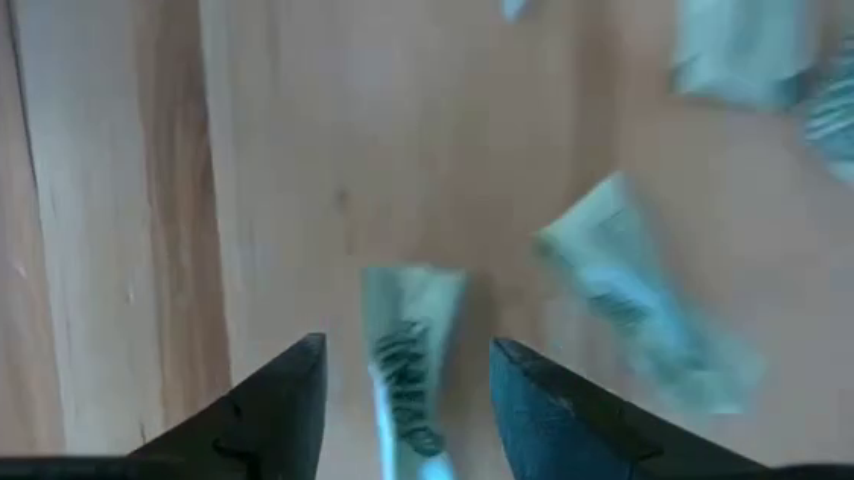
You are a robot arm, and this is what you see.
Before grasping the pale green packet at (687,356), should you move the gripper right? (yes/no) -> Yes.
Find the distance between the pale green packet at (687,356) and the camera. In metres, please. Round it. -> 0.12
